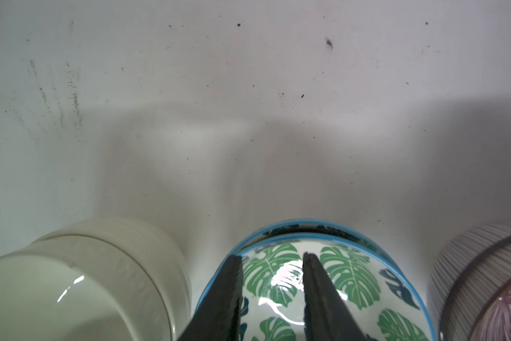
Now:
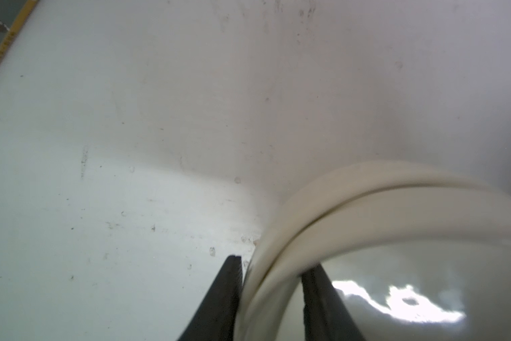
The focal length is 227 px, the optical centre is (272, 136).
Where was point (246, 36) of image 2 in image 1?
[50, 145]
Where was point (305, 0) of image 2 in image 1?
[75, 116]
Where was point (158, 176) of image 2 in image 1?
[25, 241]
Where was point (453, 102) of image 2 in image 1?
[179, 150]
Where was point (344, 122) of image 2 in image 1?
[118, 180]
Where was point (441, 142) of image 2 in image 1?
[181, 177]
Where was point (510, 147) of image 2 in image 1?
[227, 169]
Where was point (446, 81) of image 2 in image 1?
[170, 138]
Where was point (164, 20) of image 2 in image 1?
[7, 149]
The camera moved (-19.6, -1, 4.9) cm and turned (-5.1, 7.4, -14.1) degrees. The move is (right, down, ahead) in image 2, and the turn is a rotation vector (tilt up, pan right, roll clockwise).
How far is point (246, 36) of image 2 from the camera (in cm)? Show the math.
In image 1: (50, 145)
Lens distortion: small, but non-square pixels can throw off triangulation
Estimated depth: about 11.9 cm
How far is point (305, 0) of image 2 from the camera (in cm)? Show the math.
In image 1: (75, 116)
Lens distortion: small, but non-square pixels can throw off triangulation
Estimated depth: about 11.7 cm
